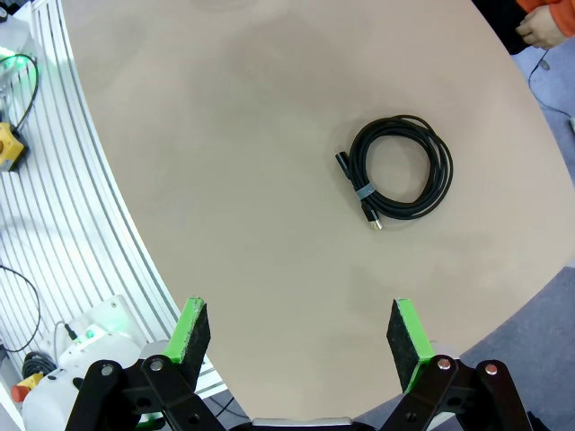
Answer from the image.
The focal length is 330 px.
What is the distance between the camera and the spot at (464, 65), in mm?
about 376 mm
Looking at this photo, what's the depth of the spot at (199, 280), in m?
about 0.377 m
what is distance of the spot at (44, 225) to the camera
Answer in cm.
about 52.5 cm
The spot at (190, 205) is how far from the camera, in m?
about 0.377 m
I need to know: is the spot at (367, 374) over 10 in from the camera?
yes
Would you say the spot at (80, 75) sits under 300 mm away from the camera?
no
